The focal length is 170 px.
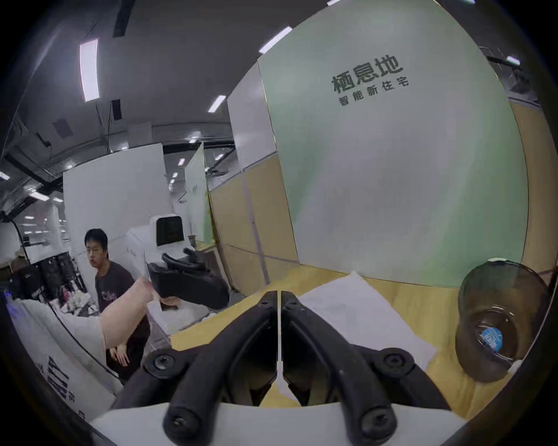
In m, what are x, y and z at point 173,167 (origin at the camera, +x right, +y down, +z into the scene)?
(-3.966, -2.113, 5.161)

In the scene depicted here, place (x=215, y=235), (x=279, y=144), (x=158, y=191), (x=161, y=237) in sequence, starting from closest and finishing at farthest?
(x=161, y=237) < (x=279, y=144) < (x=158, y=191) < (x=215, y=235)

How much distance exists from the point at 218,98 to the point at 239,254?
592.4 cm

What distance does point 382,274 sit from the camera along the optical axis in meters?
0.594

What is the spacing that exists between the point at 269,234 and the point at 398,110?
1.012m

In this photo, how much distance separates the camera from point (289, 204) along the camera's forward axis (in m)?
0.913

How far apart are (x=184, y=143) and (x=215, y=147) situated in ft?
4.255

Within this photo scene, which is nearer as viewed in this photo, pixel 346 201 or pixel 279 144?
pixel 346 201

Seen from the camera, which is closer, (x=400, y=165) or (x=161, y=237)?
(x=161, y=237)

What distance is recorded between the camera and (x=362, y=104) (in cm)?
46.8

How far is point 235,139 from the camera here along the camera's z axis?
1.178 metres

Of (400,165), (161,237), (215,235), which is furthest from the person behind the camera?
(215,235)

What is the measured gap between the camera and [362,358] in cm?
4.5

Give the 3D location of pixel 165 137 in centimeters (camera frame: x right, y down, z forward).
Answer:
(-440.6, -332.8, 484.1)

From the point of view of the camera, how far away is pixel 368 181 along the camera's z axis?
0.561m

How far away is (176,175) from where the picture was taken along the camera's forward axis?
17.263ft

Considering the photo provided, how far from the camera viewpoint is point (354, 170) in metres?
0.588

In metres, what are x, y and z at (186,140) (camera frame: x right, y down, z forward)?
(-3.403, -3.023, 4.958)

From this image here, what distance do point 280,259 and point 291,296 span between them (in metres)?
1.023

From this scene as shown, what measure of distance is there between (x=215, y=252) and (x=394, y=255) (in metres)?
2.031

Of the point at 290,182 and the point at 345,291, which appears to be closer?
the point at 345,291

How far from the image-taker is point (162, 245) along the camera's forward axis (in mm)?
187

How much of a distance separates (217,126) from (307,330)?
748.5cm
